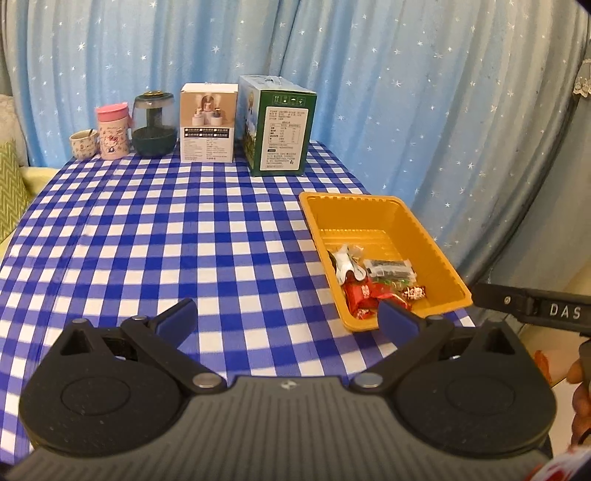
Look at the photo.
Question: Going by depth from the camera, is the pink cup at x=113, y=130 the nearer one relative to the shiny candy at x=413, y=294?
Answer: No

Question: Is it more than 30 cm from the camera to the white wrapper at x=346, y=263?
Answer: Yes

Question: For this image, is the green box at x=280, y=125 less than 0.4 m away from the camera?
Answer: No

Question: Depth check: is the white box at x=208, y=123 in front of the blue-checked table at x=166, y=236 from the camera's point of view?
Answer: No

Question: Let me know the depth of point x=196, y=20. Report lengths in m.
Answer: 0.648 m

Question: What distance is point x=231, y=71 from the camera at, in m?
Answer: 0.693 m

